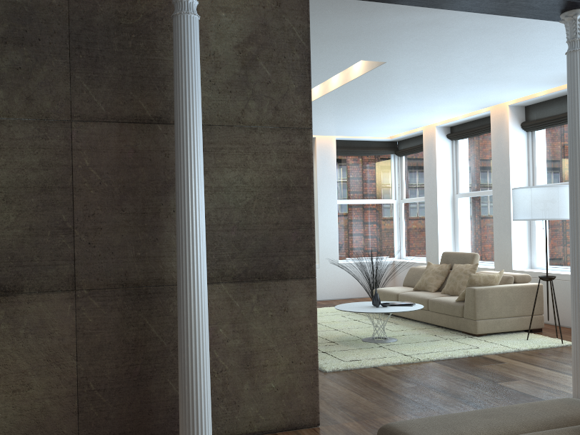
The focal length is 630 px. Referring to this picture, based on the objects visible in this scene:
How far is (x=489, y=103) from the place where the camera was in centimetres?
877

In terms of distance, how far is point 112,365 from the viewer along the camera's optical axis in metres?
3.79

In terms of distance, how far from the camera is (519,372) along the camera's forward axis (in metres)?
5.65

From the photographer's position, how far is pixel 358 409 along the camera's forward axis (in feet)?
15.1

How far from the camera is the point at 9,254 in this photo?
3.61 m

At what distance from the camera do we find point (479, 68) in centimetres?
679

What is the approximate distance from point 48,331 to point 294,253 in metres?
1.59

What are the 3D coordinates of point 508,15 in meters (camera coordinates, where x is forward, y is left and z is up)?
(4.78, -1.64, 1.52)

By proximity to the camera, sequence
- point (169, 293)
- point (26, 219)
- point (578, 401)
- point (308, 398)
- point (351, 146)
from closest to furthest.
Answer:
point (578, 401) → point (26, 219) → point (169, 293) → point (308, 398) → point (351, 146)

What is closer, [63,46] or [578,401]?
[578,401]

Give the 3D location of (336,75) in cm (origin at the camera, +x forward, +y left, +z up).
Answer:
(759, -56, 170)

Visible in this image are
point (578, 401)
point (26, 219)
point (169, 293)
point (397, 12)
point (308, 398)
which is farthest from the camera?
point (397, 12)

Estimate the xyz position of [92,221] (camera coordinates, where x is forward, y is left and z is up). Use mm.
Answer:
(3773, 1179, -22)

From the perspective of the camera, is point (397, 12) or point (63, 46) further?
point (397, 12)

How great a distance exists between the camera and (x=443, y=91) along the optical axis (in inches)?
311

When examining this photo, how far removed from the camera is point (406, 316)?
8856 mm

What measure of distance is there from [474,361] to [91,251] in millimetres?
4014

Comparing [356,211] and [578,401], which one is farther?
[356,211]

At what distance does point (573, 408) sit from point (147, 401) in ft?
8.35

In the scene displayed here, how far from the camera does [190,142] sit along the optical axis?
12.1 feet

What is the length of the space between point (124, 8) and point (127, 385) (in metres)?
2.29

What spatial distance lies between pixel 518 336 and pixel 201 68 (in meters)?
5.20

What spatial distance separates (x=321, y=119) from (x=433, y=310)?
3410mm
